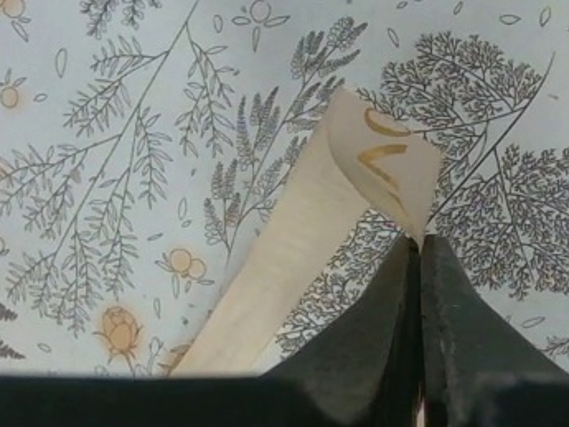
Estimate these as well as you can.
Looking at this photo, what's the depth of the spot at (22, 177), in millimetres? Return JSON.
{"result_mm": 323}

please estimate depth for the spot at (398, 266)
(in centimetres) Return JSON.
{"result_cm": 12.3}

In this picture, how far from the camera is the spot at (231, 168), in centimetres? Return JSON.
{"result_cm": 28.7}

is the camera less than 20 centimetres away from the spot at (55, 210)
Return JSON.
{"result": false}

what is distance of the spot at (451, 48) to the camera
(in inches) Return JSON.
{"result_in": 9.6}

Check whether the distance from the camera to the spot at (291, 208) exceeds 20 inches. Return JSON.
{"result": false}

